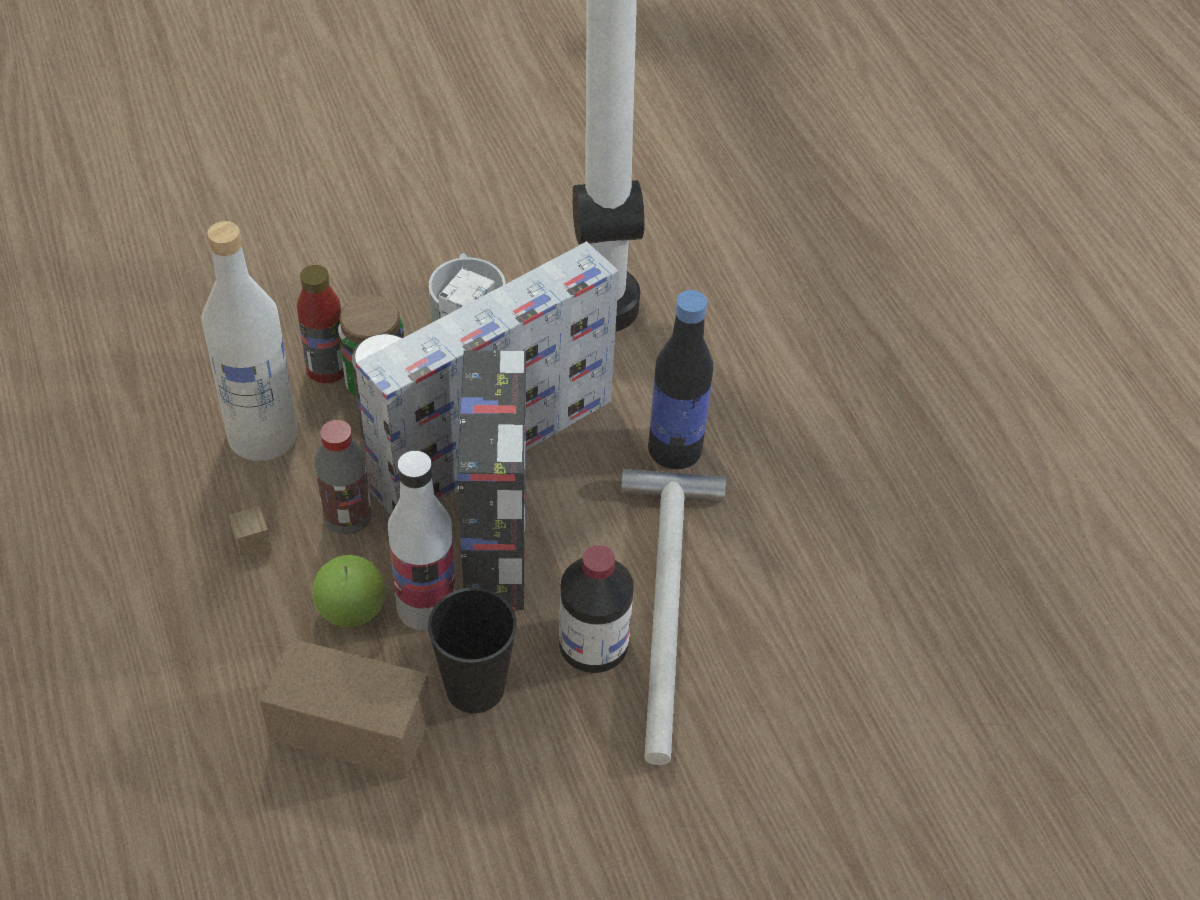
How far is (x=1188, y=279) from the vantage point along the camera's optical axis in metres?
1.99

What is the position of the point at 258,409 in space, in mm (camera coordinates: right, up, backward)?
(-355, 42, -1702)

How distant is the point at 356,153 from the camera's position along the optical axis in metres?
2.08

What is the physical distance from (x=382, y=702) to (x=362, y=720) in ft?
0.08

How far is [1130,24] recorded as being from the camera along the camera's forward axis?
231.4 cm

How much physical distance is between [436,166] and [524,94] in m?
0.18

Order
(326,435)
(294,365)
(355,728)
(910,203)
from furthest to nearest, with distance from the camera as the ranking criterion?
(910,203) > (294,365) > (326,435) > (355,728)

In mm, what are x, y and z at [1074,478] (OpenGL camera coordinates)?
(519, -31, -1791)

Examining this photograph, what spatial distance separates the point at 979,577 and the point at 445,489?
1.859 ft

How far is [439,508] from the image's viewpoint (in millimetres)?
1527

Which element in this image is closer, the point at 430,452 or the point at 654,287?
the point at 430,452

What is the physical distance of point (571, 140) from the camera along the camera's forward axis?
2.11m

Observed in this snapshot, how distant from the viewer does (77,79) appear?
84.85 inches

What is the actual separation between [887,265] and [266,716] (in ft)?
3.08

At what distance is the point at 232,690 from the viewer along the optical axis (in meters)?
1.59

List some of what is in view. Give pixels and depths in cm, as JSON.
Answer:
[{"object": "block", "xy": [250, 531], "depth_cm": 166.7}]

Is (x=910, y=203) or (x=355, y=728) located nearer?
(x=355, y=728)

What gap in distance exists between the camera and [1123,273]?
2.00 metres
